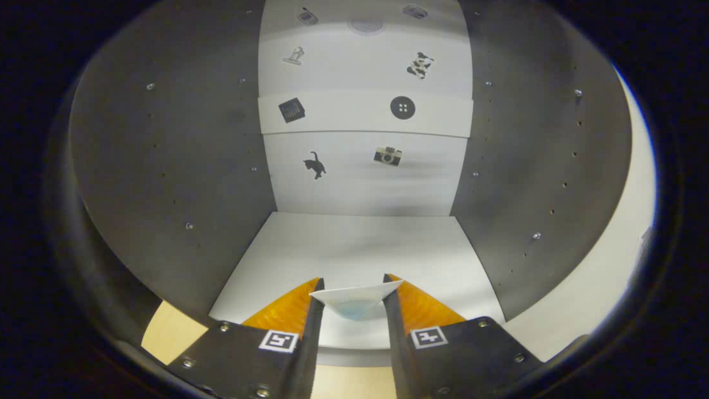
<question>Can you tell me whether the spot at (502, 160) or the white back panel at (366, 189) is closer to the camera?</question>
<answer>The spot at (502, 160).</answer>
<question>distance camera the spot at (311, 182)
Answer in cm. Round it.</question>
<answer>37 cm.</answer>
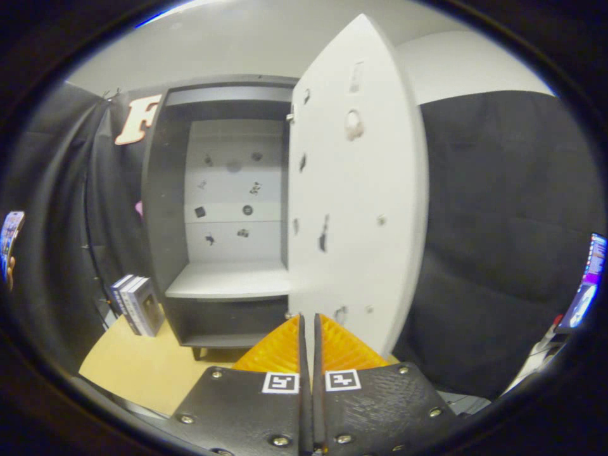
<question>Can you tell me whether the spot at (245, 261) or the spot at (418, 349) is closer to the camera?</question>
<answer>The spot at (245, 261).</answer>
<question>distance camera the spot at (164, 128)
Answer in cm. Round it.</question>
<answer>38 cm.</answer>
